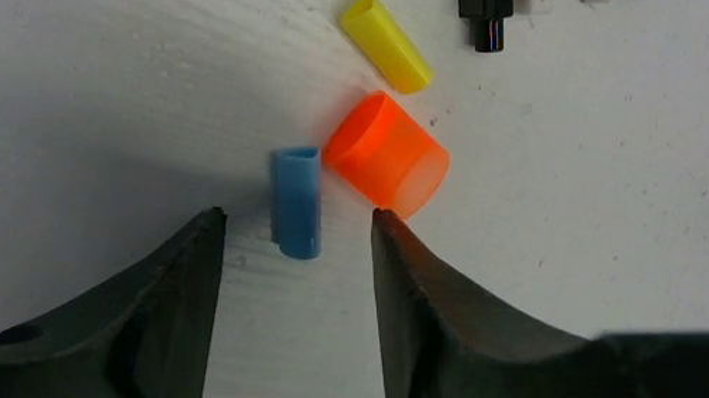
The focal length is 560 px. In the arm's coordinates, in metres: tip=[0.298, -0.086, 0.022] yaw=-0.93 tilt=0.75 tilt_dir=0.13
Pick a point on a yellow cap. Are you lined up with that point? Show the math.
Yellow cap: pixel (370, 24)
Where the gripper would land, going straight down: (298, 215)
Error right in the picture: about 0.020 m
Error up in the picture: about 0.051 m
Picture right, in the arm's axes = (cos(yaw), sin(yaw)) = (cos(-0.93), sin(-0.93)) = (0.598, -0.802)
Picture up, in the arm's axes = (-sin(yaw), cos(yaw)) = (0.802, 0.598)
Move = error right * picture right + error up * picture up = 0.020 * (0.598, -0.802) + 0.051 * (0.802, 0.598) = (0.053, 0.014) m
Target = tip + move = (0.298, -0.086) + (0.053, 0.014) = (0.351, -0.072) m
Length of the move = sqrt(0.053^2 + 0.014^2) = 0.055 m
Lined up (within 0.02 m)? 0.055 >= 0.02, so no
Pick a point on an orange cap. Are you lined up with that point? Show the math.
Orange cap: pixel (378, 149)
Where the gripper would land, going straight down: (298, 215)
Error right in the picture: about 0.021 m
Error up in the picture: about 0.018 m
Picture right, in the arm's axes = (cos(yaw), sin(yaw)) = (cos(-0.93), sin(-0.93)) = (0.598, -0.802)
Picture up, in the arm's axes = (-sin(yaw), cos(yaw)) = (0.802, 0.598)
Move = error right * picture right + error up * picture up = 0.021 * (0.598, -0.802) + 0.018 * (0.802, 0.598) = (0.027, -0.006) m
Target = tip + move = (0.298, -0.086) + (0.027, -0.006) = (0.325, -0.092) m
Length of the move = sqrt(0.027^2 + (-0.006)^2) = 0.028 m
Lined up (within 0.02 m)? 0.028 >= 0.02, so no
